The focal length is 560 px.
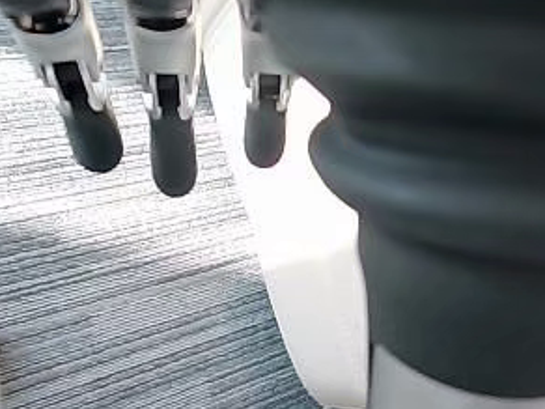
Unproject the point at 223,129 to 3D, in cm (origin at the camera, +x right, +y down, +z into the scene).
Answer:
(-5.7, -8.2, 65.1)

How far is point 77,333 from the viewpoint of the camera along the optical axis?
1.819 feet

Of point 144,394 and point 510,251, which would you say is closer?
point 510,251

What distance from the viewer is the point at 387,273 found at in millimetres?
66

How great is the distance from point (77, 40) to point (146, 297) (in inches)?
19.06

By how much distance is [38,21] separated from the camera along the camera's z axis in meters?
0.126

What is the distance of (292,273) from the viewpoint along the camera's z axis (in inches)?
21.35

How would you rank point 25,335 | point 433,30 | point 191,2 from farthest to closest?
point 25,335
point 191,2
point 433,30

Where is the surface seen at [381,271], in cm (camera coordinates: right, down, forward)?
(1.3, 0.8, 6.6)

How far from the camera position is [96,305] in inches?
22.39

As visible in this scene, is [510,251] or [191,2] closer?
[510,251]

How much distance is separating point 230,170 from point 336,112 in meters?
0.610

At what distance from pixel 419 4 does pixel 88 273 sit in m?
0.565

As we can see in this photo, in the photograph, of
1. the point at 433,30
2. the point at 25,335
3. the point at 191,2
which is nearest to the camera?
the point at 433,30

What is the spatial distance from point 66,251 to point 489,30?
570mm

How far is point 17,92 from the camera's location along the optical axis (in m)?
0.587

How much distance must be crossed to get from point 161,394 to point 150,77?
48.5 cm

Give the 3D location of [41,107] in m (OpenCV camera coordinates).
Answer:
(-0.238, -0.098, 0.594)

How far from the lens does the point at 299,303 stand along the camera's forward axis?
54.5cm

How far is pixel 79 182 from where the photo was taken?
23.32 inches

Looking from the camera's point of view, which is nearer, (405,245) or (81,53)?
(405,245)

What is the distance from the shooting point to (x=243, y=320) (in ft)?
2.080

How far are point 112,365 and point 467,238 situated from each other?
0.561 metres
